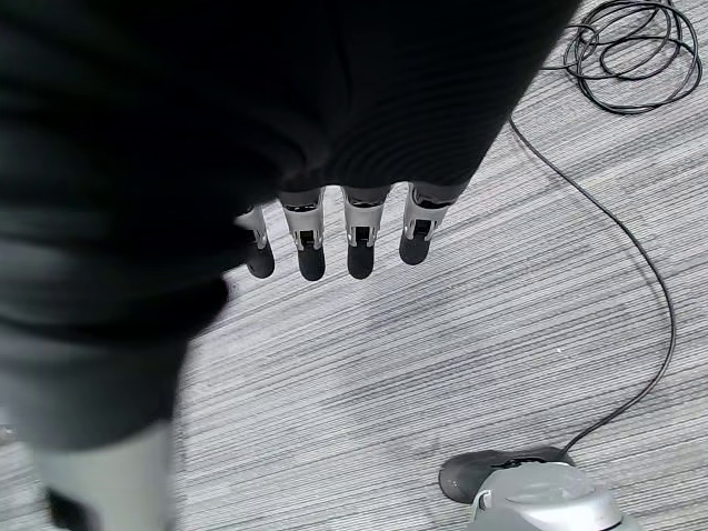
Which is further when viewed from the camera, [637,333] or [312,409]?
[312,409]

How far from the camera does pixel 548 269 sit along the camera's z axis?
0.583 m

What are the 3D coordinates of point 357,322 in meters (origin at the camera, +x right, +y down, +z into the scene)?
(0.006, 0.112, 0.677)

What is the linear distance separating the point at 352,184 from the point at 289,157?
0.036 metres

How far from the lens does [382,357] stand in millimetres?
647

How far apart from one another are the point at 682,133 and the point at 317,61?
2.425ft

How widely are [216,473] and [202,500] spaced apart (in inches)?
2.86

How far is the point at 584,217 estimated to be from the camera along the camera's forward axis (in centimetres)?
58.2

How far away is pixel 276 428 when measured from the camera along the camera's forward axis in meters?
0.704

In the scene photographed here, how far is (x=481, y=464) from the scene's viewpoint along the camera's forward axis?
1.761 ft

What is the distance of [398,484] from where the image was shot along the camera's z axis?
60.1 cm

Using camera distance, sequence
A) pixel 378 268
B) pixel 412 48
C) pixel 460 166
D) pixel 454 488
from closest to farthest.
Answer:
pixel 412 48 < pixel 460 166 < pixel 454 488 < pixel 378 268

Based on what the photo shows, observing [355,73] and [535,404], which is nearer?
[355,73]

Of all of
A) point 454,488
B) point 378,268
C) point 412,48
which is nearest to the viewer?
point 412,48

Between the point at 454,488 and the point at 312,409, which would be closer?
the point at 454,488

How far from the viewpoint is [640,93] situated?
0.601m

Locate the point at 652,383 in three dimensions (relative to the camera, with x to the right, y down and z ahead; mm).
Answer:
(411, 164, 497)

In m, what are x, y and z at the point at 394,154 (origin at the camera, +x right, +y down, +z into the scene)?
(0.010, -0.027, 0.088)

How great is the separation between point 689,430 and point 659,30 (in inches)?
25.08

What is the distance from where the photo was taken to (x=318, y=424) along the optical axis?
2.201ft

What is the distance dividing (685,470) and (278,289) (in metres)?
0.703

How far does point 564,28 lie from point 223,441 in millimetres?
874

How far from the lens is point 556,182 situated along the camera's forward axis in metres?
0.605
